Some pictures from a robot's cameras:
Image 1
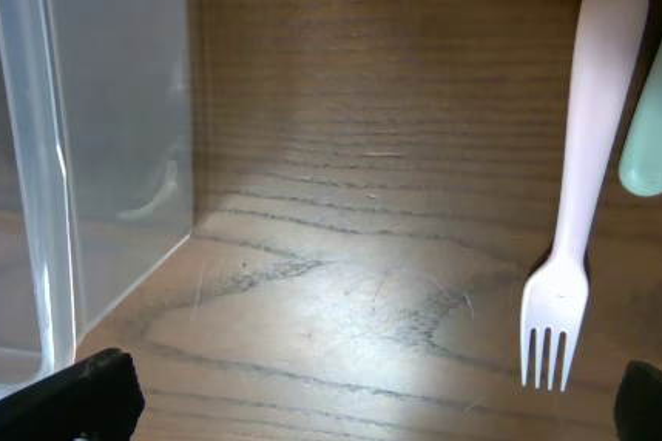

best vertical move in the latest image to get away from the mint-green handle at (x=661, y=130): down
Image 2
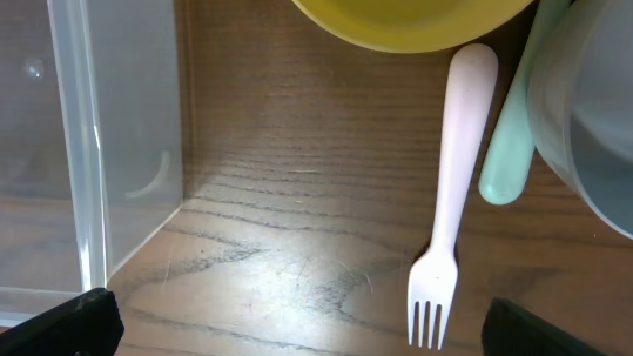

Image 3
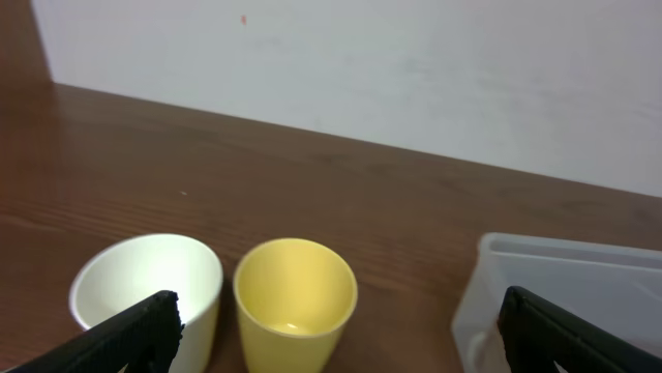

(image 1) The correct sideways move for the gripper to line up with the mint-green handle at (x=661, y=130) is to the right.
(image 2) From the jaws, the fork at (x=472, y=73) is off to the right as seen in the photo.
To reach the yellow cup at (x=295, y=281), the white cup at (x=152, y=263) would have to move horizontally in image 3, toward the right.
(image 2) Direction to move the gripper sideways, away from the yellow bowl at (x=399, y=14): left.
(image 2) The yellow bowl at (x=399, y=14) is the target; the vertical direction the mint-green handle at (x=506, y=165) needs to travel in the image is up.
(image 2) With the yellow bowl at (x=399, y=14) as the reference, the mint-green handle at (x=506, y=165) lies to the right in the picture.
